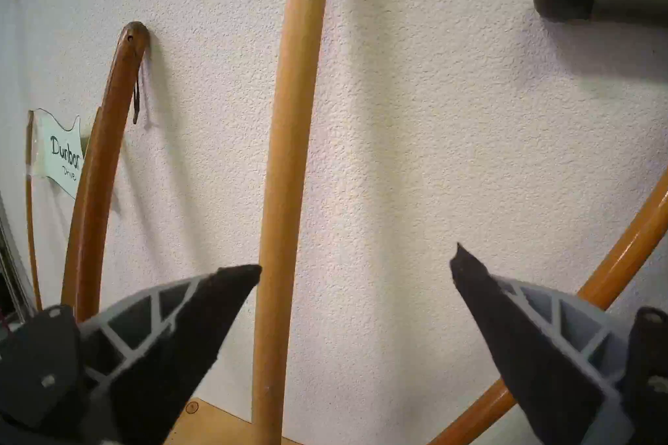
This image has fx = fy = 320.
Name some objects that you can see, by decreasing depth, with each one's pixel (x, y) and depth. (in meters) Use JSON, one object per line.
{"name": "white paper sign", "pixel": [59, 157], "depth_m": 0.488}
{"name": "curved wooden cane", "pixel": [81, 282], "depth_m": 0.336}

